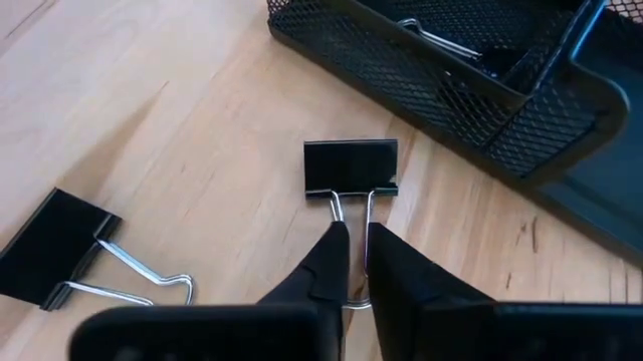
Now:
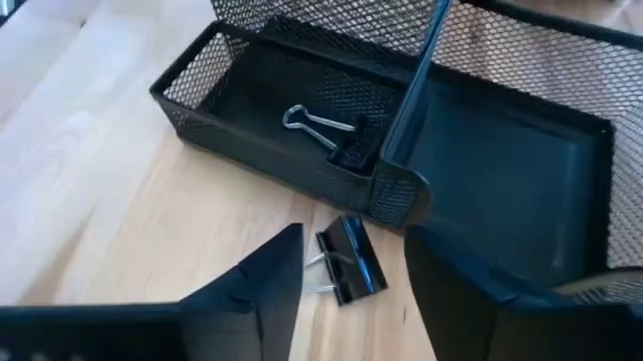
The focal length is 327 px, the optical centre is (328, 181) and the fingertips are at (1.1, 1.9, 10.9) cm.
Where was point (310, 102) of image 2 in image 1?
[423, 20]
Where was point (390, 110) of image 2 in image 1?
[520, 39]
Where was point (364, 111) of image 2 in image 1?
[487, 39]
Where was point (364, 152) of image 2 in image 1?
[502, 73]
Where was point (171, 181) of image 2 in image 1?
[252, 74]
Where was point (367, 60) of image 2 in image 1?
out of view
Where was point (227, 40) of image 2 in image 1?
out of view
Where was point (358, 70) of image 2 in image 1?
out of view
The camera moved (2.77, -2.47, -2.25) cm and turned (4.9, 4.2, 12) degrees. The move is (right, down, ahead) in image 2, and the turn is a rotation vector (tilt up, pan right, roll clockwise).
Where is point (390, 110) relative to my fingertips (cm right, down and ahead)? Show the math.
In image 1: (520, 39)
Lens distortion: small
Corrected for the turn = (520, 39) rotated by (-4.9, -4.2, -12) degrees = (455, 44)
Parallax in y = 44 - 110 = -66 px
Pixels from centre = 44 - 181 = -137 px
Depth = (focal length * move down - pixels from centre * move ahead) / parallax = (327 * (-2.47) - (-137) * (-2.25)) / (-66) = (-807.69 - 308.25) / (-66) = -1115.94 / (-66) = 16.9 cm
Right of the camera = (x - centre x) * depth / focal length = (390 - 328) * 16.9 / 327 = 3.2 cm
Down from the camera = (y - centre y) * depth / focal length = (110 - 181) * 16.9 / 327 = -3.7 cm
From the fingertips = (right, down, depth) - fingertips = (3.2, -3.7, 16.9) - (1.1, 1.9, 10.9) = (2.1, -5.6, 6.0) cm
Is that point where the fingertips would close? no
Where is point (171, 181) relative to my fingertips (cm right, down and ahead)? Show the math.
In image 1: (252, 74)
Lens distortion: small
Corrected for the turn = (252, 74) rotated by (-4.9, -4.2, -12) degrees = (210, 122)
Parallax in y = 122 - 181 = -59 px
Pixels from centre = 122 - 181 = -59 px
Depth = (focal length * move down - pixels from centre * move ahead) / parallax = (327 * (-2.47) - (-59) * (-2.25)) / (-59) = (-807.69 - 132.75) / (-59) = -940.44 / (-59) = 15.9 cm
Right of the camera = (x - centre x) * depth / focal length = (171 - 328) * 15.9 / 327 = -7.6 cm
Down from the camera = (y - centre y) * depth / focal length = (181 - 181) * 15.9 / 327 = 0.0 cm
From the fingertips = (right, down, depth) - fingertips = (-7.6, 0.0, 15.9) - (1.1, 1.9, 10.9) = (-8.7, -1.9, 5.0) cm
Is that point where the fingertips would close? no
